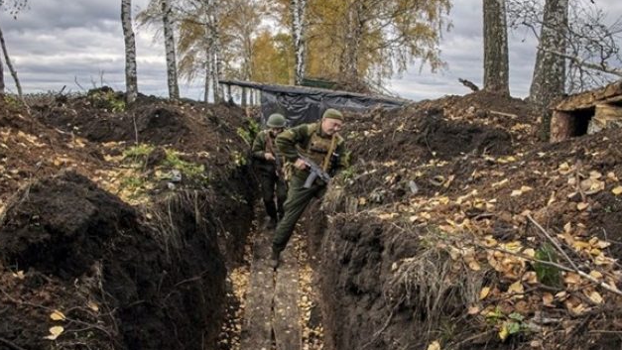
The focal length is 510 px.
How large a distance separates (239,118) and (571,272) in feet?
43.3

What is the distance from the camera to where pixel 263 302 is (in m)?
6.87

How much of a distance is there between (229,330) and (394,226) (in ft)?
8.72

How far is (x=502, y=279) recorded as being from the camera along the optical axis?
128 inches

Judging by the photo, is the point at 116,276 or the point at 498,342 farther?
the point at 116,276

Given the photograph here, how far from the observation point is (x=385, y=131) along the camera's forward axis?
8.88m

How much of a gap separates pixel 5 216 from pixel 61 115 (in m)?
6.24

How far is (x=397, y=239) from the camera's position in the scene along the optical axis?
4.38 metres

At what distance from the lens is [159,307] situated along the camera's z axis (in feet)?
14.2

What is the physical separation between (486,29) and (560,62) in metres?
1.86

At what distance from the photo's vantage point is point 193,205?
6.03 metres

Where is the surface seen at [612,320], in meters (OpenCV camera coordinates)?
(1.32, 0.64, 2.26)

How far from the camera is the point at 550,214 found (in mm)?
3858

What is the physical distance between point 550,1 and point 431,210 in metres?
4.27

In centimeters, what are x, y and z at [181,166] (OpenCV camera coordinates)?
(-174, -12, 681)

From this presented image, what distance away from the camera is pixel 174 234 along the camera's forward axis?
5.10m

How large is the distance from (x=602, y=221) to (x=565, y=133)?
3.01m

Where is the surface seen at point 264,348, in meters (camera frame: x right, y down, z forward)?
(-0.53, 1.95, 5.80)

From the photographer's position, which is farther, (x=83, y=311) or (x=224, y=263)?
(x=224, y=263)

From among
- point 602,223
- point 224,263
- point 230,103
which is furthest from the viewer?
point 230,103

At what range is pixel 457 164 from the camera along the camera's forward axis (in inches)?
238

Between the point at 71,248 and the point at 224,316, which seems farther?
the point at 224,316

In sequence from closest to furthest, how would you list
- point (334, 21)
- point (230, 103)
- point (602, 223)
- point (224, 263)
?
point (602, 223) < point (224, 263) < point (230, 103) < point (334, 21)
